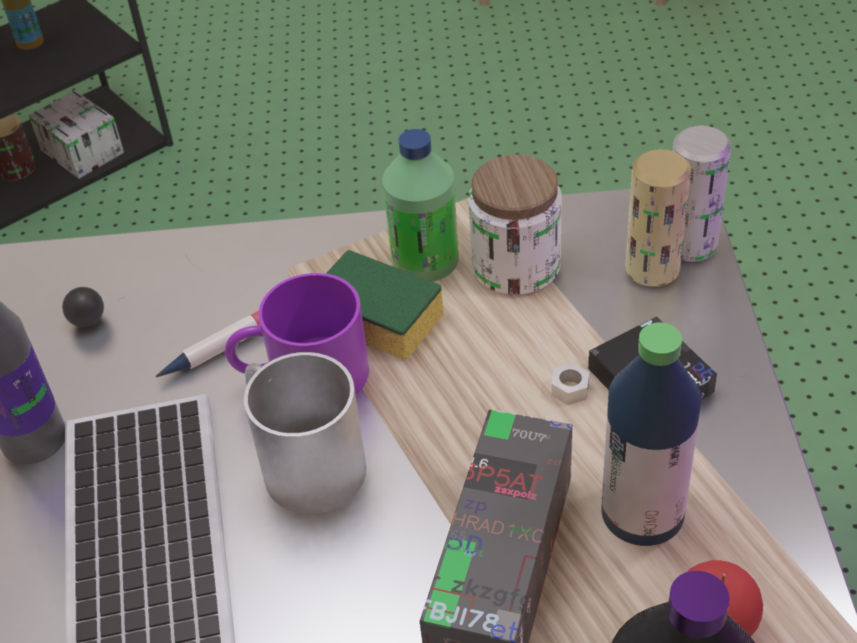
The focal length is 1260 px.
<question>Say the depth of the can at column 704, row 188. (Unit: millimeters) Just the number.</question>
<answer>1181</answer>
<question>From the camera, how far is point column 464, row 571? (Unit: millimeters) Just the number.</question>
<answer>932</answer>
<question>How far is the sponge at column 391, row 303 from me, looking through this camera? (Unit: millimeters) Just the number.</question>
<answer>1182</answer>
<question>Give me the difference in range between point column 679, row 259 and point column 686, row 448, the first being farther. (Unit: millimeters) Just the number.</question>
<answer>270</answer>
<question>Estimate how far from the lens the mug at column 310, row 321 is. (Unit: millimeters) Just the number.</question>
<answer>1190</answer>
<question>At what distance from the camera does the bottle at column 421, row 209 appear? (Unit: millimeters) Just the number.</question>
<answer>1187</answer>
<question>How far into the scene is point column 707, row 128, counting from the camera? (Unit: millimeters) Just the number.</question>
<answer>1185</answer>
